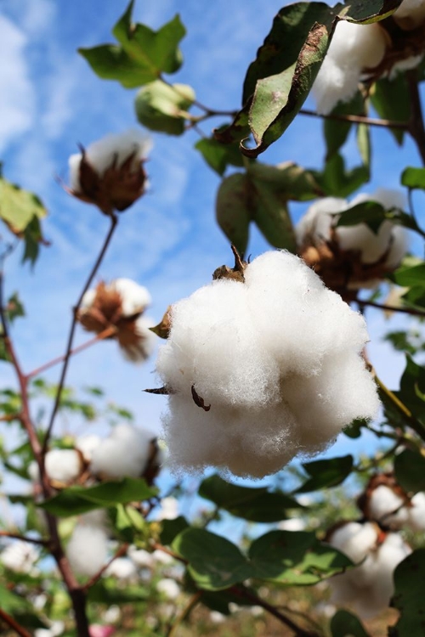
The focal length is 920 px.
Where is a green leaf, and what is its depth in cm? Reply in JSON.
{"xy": [98, 497], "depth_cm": 51.3}
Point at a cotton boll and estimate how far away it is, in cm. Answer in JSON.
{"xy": [122, 453], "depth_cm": 67.8}
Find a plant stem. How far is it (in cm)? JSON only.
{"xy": [73, 328], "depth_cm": 65.4}
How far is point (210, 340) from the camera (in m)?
0.364
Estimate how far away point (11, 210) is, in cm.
79.3
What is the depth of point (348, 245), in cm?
63.7
